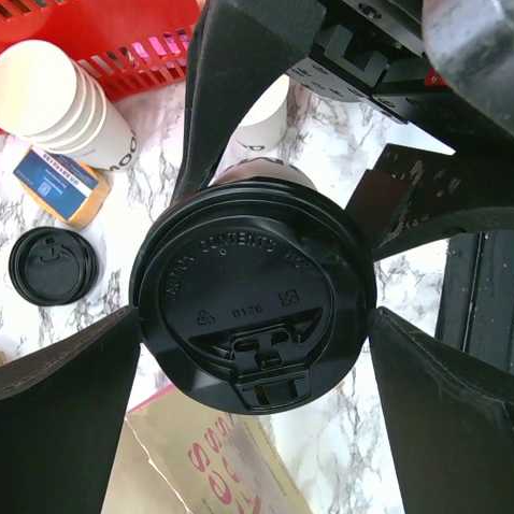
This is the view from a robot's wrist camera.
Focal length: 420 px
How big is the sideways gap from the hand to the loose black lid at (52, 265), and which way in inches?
left 10.0 inches
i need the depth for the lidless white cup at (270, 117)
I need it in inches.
16.0 inches
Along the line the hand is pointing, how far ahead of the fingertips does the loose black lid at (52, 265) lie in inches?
9.1 inches
